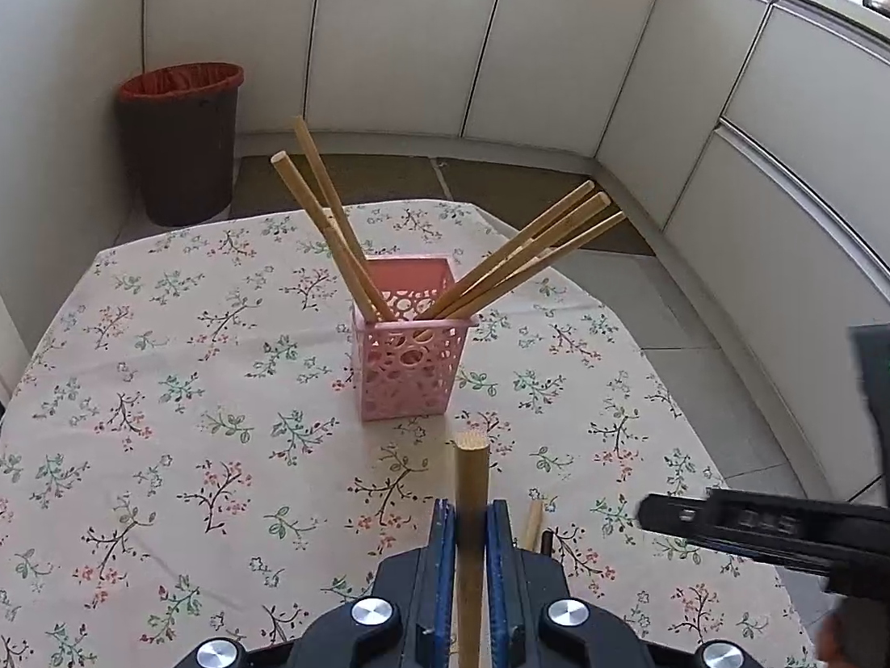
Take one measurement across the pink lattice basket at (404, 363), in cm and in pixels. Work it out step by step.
Real span: about 11.8 cm
Opposite edges: (414, 256), (414, 415)
Span in the image = 415 - 256 = 159 px
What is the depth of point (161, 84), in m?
0.74
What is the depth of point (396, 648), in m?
0.08
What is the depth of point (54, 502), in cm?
25.9
